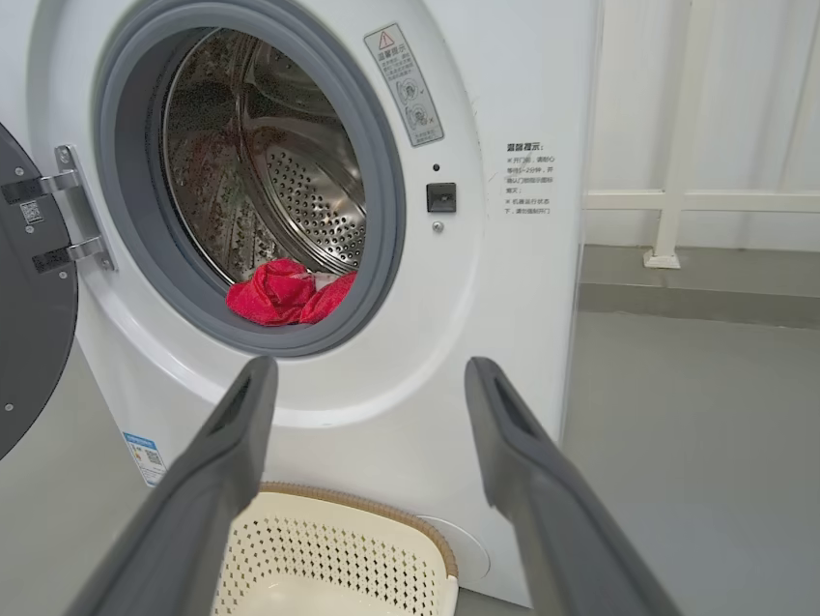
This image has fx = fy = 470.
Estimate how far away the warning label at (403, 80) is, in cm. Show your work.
Physical size ≈ 8.2 cm
Edges: (380, 29), (432, 142)
Apparent size = √((432 − 380)² + (142 − 29)²) = 124 px
Distance from the camera = focal length × physical size ÷ apparent size = 470 × 8.2 ÷ 124 = 31.1 cm
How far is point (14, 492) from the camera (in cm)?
76.9
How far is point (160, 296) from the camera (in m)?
0.525
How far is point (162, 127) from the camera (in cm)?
50.8
